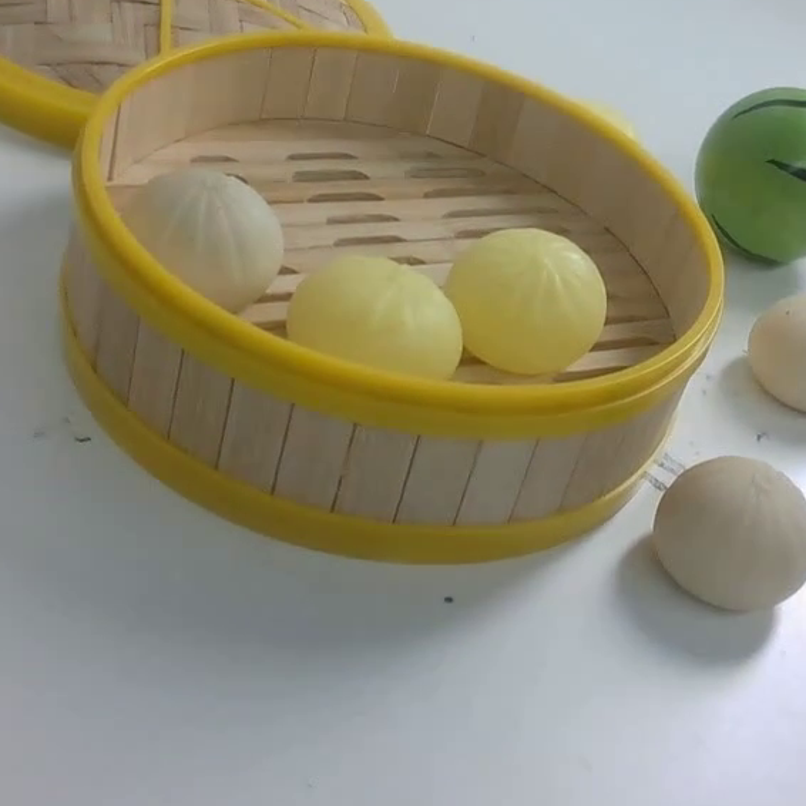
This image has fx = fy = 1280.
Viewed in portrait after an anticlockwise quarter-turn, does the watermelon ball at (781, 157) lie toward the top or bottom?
Top
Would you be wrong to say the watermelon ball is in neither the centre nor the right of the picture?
Yes
